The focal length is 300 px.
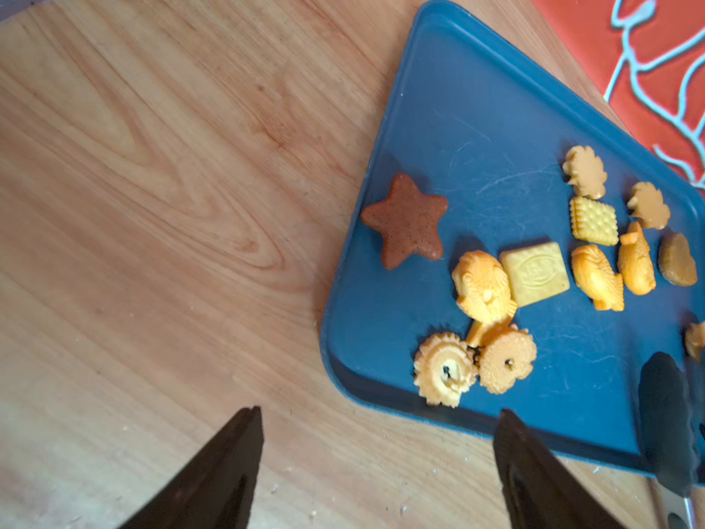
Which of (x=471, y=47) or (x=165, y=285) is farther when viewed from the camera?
(x=471, y=47)

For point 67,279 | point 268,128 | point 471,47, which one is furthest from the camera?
point 471,47

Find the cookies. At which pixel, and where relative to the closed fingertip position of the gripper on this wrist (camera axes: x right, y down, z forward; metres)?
(536, 274), offset (0.119, -0.041, 0.100)

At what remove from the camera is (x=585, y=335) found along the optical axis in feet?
0.709

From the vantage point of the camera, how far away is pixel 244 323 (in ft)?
0.503

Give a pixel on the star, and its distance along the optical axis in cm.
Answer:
(403, 219), 16.3 cm

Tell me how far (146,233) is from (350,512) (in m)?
0.163

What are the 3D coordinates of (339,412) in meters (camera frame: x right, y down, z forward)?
(-0.006, 0.073, 0.161)

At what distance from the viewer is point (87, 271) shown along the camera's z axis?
13.9cm

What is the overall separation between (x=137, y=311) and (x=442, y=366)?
155 millimetres

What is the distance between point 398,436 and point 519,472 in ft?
0.335

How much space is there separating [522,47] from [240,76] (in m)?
0.251

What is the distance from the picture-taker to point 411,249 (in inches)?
6.44

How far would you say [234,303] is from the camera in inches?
6.03

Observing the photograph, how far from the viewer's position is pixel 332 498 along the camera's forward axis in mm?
154

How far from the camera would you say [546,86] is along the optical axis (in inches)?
9.43

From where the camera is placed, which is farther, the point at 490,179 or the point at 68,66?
the point at 490,179

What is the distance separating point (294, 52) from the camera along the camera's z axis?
0.597ft

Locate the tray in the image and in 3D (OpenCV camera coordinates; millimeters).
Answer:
(478, 115), at (98, -107, 217)

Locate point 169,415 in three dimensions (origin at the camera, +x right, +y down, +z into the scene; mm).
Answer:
(-79, 62, 140)
